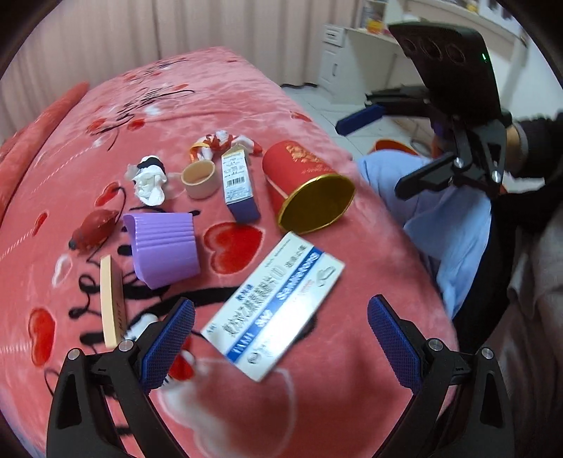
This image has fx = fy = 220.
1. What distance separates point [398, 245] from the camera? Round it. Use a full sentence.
The distance between the lens and point [398, 245] is 9 in.
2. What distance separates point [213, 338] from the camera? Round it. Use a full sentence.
The distance between the lens and point [213, 338] is 6 in.
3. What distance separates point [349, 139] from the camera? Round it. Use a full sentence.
The distance between the lens and point [349, 139] is 49 in.
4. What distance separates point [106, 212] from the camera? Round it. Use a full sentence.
The distance between the lens and point [106, 212] is 8 in.
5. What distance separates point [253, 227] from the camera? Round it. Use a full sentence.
The distance between the lens and point [253, 227] is 9 in.
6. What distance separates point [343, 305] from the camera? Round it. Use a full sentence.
The distance between the lens and point [343, 305] is 7 in.
